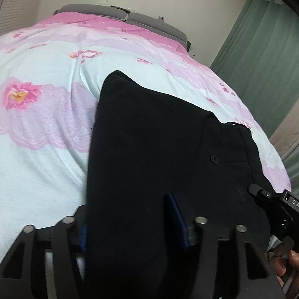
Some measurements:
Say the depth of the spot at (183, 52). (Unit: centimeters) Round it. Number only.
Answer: 119
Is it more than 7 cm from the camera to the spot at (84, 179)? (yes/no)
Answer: Yes.
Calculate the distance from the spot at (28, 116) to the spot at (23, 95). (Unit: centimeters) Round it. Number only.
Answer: 6
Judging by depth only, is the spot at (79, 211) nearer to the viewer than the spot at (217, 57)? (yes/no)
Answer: Yes.
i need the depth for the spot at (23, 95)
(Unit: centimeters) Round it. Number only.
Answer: 14
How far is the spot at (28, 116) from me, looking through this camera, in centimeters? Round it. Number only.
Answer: 13
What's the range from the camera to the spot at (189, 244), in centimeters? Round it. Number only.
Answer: 6
